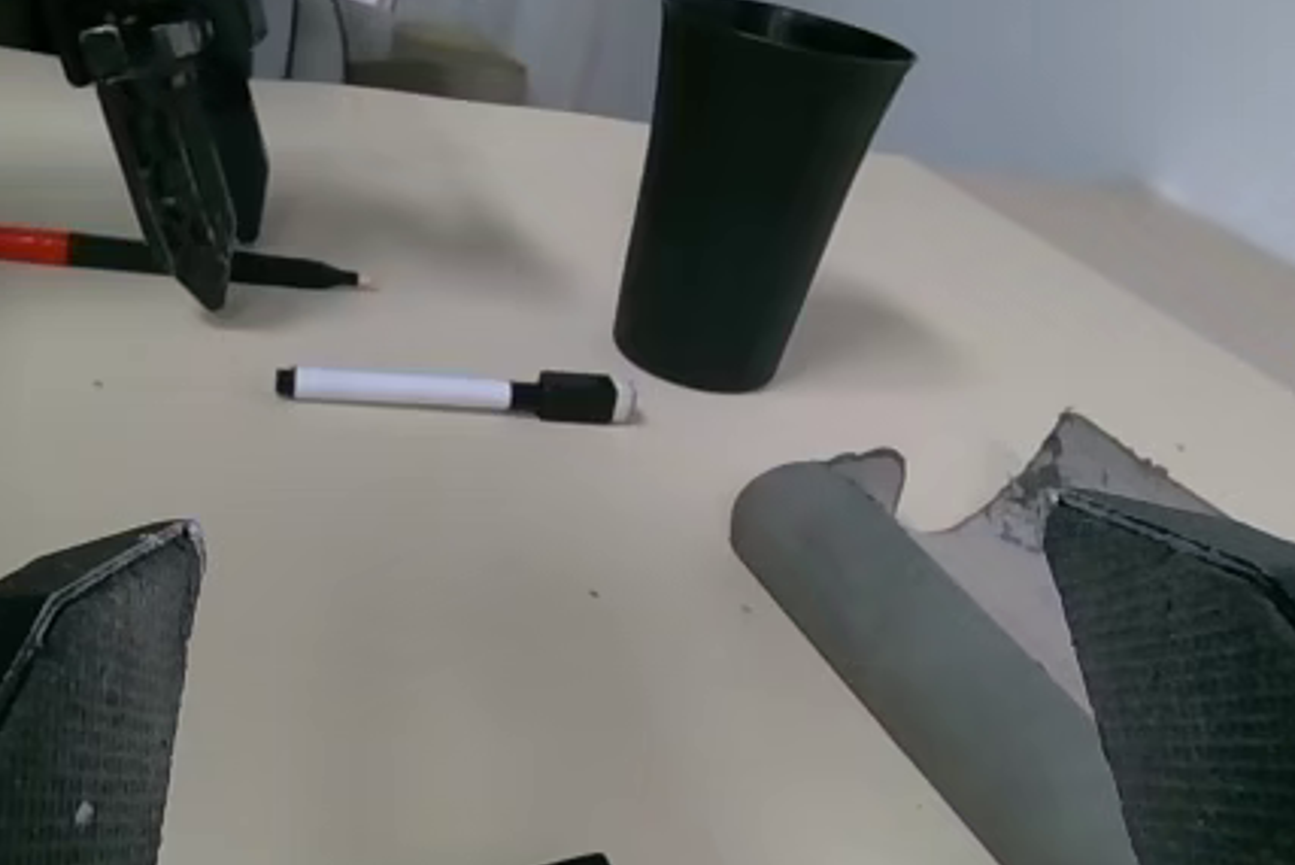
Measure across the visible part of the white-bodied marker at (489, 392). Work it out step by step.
True size ≈ 11.1 cm
Opposite edges: (277, 378), (634, 402)
Apparent size = sqrt((634 - 277)^2 + (402 - 378)^2) = 358 px
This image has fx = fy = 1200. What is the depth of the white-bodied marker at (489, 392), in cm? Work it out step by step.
Distance = focal length * true size / apparent size = 1200 * 11.1 / 358 = 37.2 cm
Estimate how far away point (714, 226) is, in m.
0.38
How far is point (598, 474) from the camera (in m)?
0.35
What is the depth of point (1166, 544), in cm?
8.3
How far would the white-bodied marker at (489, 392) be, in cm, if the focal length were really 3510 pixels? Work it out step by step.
Distance = focal length * true size / apparent size = 3510 * 11.1 / 358 = 108.8 cm
